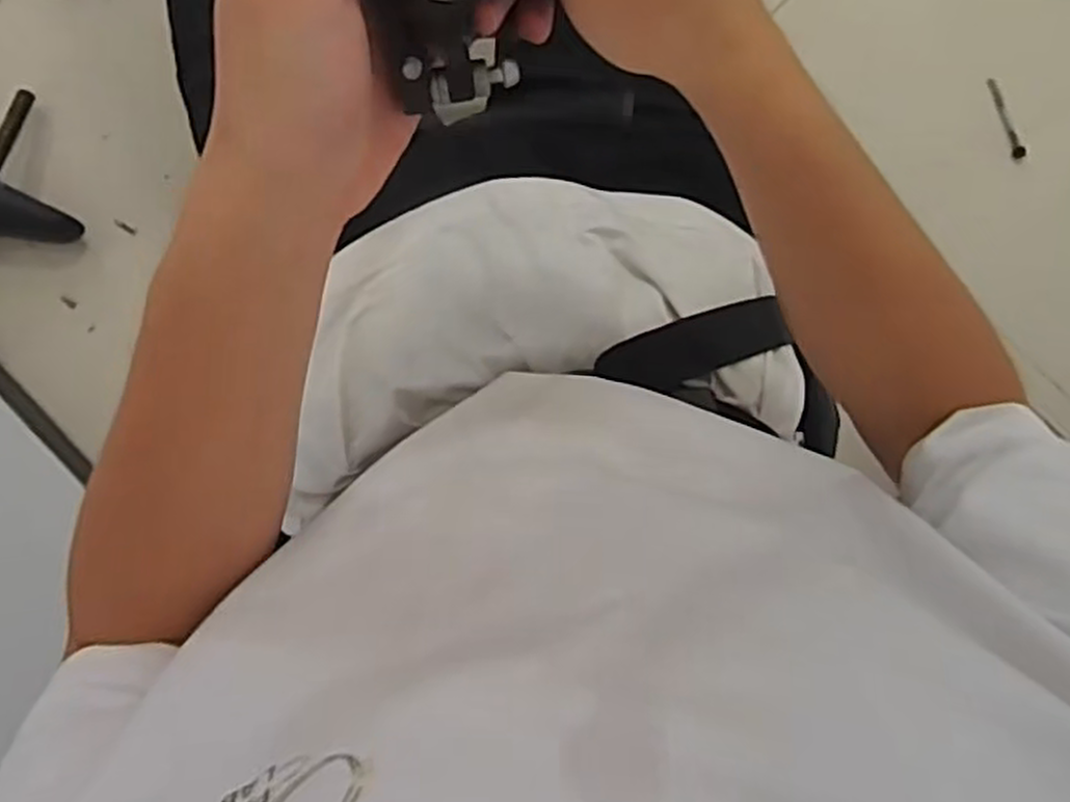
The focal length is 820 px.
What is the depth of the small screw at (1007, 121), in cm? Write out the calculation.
Endpoints: (993, 78), (1021, 162)
Real size ≈ 12.0 cm
Size in the image = sqrt((1021 - 993)^2 + (162 - 78)^2) = 89 px
Depth = focal length * real size / size in the image = 820 * 12.0 / 89 = 110.6 cm
